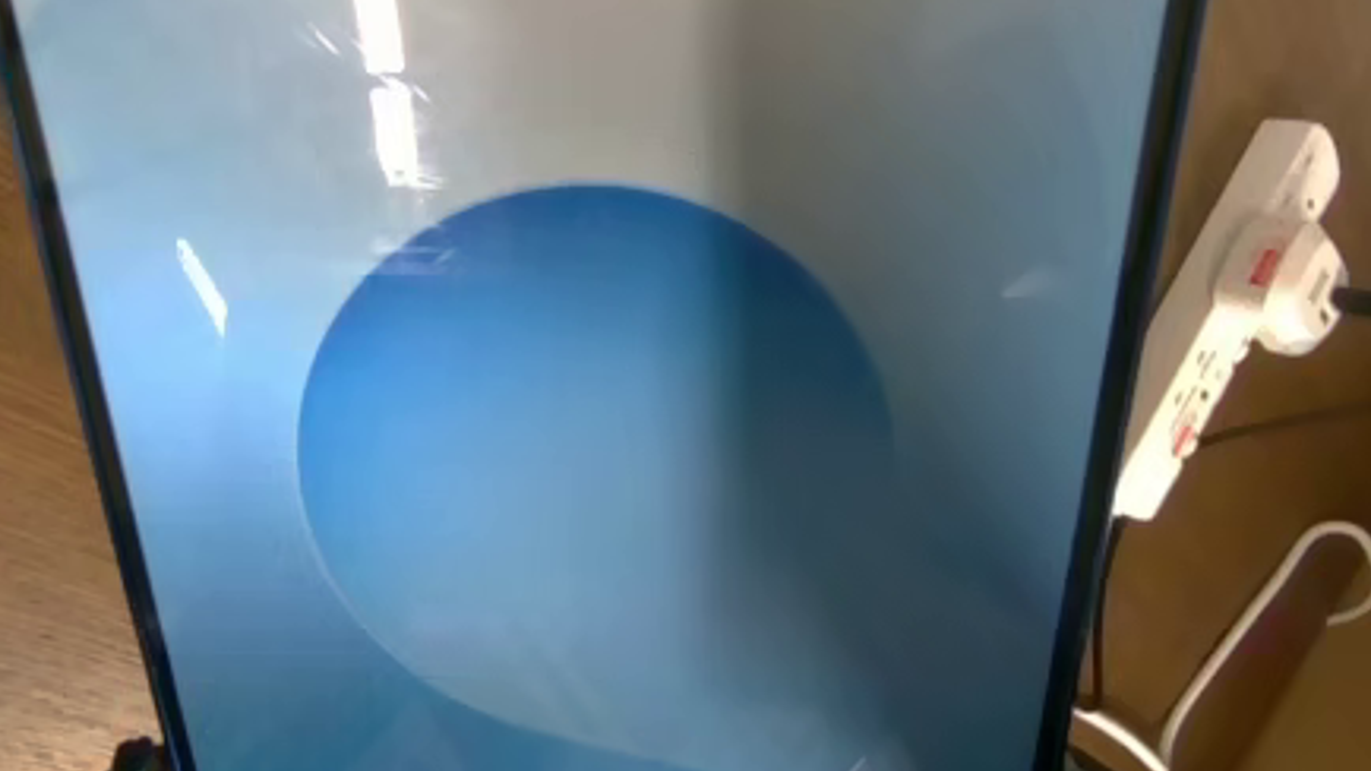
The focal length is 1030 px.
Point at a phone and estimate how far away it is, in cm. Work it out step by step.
Location: (601, 188)
Opposite edges: (90, 439), (1119, 439)
Size in the image = 1119 - 90 = 1029 px
True size ~ 8.0 cm
Depth = focal length * true size / size in the image = 1030 * 8.0 / 1029 = 8.0 cm
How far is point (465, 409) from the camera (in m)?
0.08
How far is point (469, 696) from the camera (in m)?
0.09
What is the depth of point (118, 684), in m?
0.27
